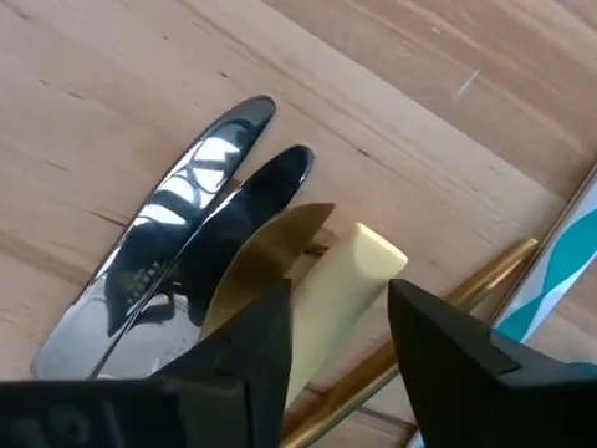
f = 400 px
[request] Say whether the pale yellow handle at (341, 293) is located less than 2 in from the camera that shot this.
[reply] no
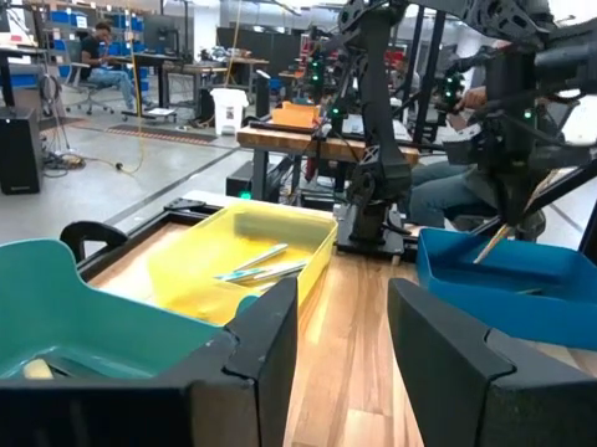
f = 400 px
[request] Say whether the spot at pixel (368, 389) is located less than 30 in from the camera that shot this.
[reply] yes
